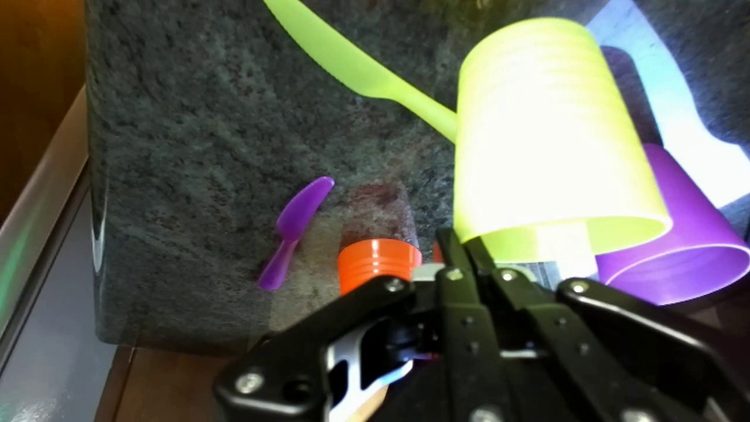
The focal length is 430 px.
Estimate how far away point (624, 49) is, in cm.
21.8
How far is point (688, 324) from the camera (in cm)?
10.4
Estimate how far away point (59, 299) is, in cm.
59.1
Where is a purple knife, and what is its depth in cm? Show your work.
Position in the image: (296, 220)
Edges: (276, 222), (301, 235)
Span in the image = √((301 − 276)² + (235 − 222)²) = 28 px
Actual span ≈ 2.3 cm
Distance from the camera = focal length × actual span ÷ span in the image = 430 × 2.3 ÷ 28 = 35.3 cm
